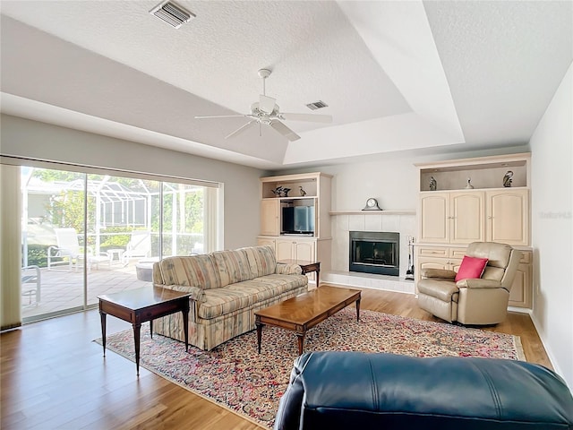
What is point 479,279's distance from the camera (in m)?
3.93

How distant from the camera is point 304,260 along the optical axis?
21.0 ft

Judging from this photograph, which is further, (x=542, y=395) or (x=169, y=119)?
(x=169, y=119)

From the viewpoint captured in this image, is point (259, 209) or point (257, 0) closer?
point (257, 0)

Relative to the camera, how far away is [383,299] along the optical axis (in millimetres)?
5086

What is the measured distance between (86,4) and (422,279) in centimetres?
479

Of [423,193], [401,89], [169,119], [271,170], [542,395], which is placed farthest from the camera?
[271,170]

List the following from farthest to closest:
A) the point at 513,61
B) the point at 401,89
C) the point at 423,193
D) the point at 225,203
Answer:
the point at 225,203 > the point at 423,193 > the point at 401,89 > the point at 513,61

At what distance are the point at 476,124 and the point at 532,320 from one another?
268cm

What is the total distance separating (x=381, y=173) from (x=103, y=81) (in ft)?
15.8

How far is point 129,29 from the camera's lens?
2.52 meters

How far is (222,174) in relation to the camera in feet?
20.7

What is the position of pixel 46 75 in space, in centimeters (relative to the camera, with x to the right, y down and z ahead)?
(-226, -131, 290)

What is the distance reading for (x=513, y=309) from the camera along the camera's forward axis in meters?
4.52

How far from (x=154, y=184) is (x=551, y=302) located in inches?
218

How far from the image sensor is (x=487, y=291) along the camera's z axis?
3.76 m

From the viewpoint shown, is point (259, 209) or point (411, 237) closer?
point (411, 237)

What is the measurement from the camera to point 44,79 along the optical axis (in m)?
2.93

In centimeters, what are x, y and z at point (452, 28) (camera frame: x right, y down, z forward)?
(95, -106, 176)

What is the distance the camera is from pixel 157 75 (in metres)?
3.37

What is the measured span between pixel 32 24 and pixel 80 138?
73.2 inches

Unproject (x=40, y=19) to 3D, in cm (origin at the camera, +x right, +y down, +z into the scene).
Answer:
(-193, -154, 243)

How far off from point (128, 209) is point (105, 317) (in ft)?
7.93
